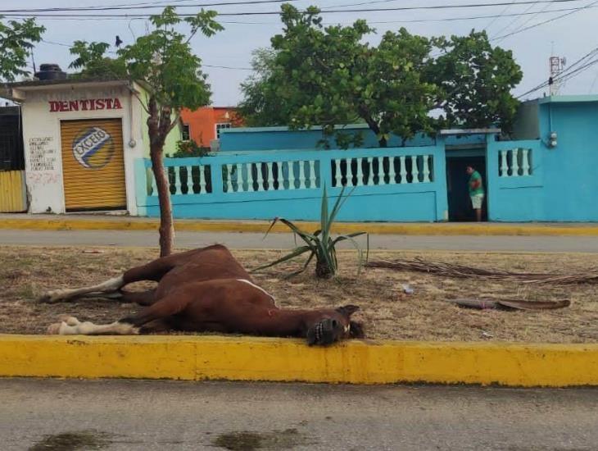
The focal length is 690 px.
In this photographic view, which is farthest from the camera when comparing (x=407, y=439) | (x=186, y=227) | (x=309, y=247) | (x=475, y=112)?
(x=475, y=112)

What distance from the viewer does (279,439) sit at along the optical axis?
343cm

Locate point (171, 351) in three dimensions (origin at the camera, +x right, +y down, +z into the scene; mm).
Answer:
(-800, 789, 4309)

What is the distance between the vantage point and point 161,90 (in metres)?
7.16

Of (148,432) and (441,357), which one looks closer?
(148,432)

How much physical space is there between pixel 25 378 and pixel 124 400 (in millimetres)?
813

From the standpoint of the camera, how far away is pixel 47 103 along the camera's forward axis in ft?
54.6

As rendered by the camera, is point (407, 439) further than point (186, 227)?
No

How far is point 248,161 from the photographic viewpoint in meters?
16.9

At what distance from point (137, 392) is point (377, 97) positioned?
14.0 metres

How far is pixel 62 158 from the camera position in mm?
16828

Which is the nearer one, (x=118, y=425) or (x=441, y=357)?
(x=118, y=425)

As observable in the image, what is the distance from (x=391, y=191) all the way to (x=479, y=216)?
2.41 meters

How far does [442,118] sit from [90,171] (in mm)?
9046

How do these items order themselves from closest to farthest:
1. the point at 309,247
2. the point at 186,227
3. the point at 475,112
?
the point at 309,247, the point at 186,227, the point at 475,112

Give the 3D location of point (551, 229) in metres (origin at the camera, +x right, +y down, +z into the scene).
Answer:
(5.67, 0.08, 15.41)

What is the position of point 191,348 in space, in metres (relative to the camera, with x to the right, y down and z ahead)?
(-0.68, 0.77, 4.31)

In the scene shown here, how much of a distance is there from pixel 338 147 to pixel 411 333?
45.4ft

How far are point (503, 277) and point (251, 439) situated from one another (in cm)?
433

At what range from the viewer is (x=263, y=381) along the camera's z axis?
4348 mm

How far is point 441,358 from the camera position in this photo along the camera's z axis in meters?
4.31

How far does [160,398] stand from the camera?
157 inches

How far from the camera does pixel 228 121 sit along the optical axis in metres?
41.2
